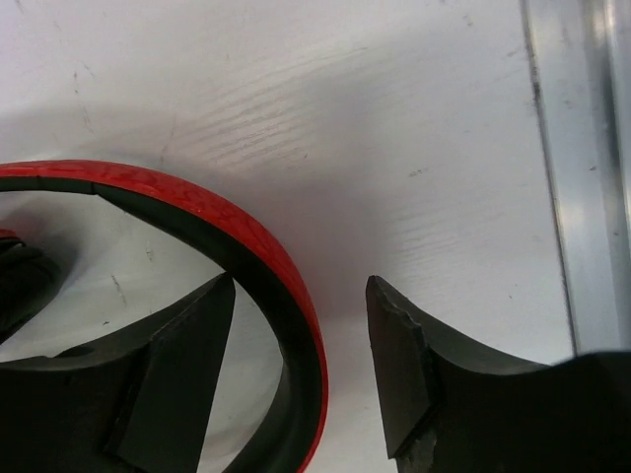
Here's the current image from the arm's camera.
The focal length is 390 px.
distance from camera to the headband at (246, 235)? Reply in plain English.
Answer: Looking through the camera, the headband at (246, 235) is about 12.8 centimeters away.
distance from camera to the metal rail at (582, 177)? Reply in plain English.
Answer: Looking through the camera, the metal rail at (582, 177) is about 16.0 centimeters away.
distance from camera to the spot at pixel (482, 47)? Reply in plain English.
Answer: Looking through the camera, the spot at pixel (482, 47) is about 14.2 centimeters away.
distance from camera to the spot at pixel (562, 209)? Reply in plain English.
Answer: Looking through the camera, the spot at pixel (562, 209) is about 16.1 centimeters away.
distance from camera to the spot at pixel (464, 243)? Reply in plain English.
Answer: Looking through the camera, the spot at pixel (464, 243) is about 16.5 centimeters away.
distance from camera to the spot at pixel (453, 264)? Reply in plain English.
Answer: Looking through the camera, the spot at pixel (453, 264) is about 16.7 centimeters away.
